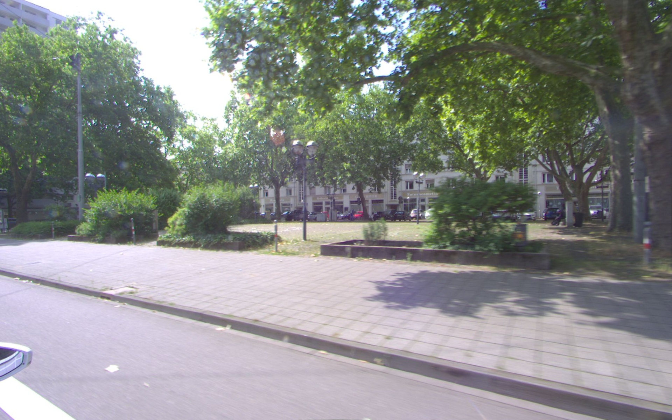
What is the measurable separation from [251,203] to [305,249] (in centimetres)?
2578

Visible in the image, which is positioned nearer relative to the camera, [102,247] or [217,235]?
[217,235]

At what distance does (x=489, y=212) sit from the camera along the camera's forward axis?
8.92 m

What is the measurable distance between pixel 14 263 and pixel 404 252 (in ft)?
38.3

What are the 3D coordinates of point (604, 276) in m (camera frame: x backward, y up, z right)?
(-6.44, -1.09, 5.03)

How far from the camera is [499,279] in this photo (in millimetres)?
6583

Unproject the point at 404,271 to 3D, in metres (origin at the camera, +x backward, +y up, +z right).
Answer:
(-7.61, -1.17, 1.51)

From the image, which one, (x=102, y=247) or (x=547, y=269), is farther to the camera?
(x=102, y=247)

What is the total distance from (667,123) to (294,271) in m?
9.05

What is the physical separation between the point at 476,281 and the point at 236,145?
48.7m

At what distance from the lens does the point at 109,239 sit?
1630 cm

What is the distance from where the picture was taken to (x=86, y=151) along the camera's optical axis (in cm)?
3046

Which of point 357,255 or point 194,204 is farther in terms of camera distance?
point 194,204

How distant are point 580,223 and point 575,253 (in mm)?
14900

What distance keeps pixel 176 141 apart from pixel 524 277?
5301 cm

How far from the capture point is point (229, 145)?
172ft

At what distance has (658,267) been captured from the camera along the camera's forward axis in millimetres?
6776

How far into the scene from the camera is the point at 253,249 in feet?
39.0

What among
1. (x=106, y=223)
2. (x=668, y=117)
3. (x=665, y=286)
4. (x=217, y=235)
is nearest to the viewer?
(x=665, y=286)

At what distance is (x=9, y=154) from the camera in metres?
39.2

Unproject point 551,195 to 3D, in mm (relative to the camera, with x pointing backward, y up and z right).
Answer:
(-56189, 3259, 35196)

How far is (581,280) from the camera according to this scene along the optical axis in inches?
247

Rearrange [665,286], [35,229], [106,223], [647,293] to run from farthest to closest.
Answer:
1. [35,229]
2. [106,223]
3. [665,286]
4. [647,293]
